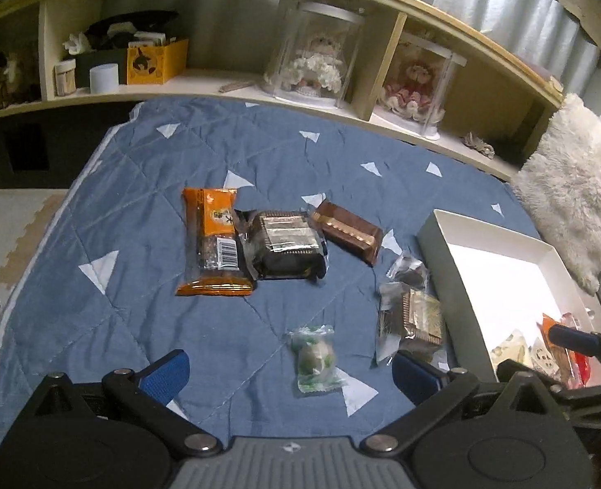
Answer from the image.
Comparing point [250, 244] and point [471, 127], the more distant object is point [471, 127].
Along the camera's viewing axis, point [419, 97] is 592 millimetres out.
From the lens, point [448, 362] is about 271 millimetres away.
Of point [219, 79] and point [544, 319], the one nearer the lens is point [544, 319].
